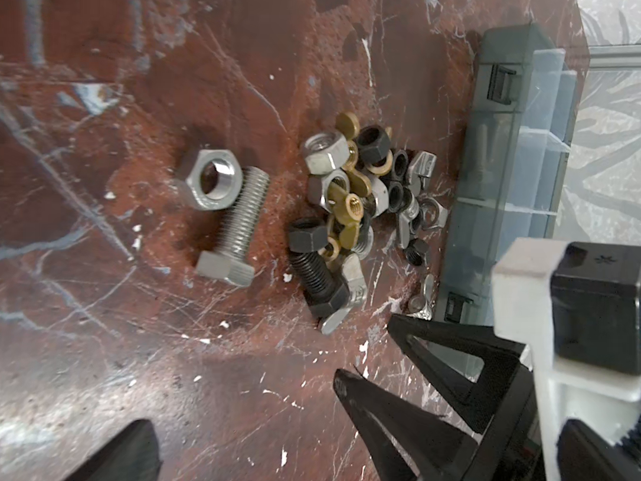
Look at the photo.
From where the camera stands, is the silver bolt at <223, 265> or the grey organizer box at <514, 108> closer?
[A] the grey organizer box
[B] the silver bolt
B
Work out how far the silver bolt at <223, 265> is from the black nut at <310, 228>.
[A] 109 mm
[B] 55 mm
B
Which object has the greater depth, the black nut at <310, 228> or the large silver hex nut at <215, 162>?
[A] the large silver hex nut
[B] the black nut
B
70 mm: is the large silver hex nut at <215, 162> wider than that?
[A] No
[B] Yes
A
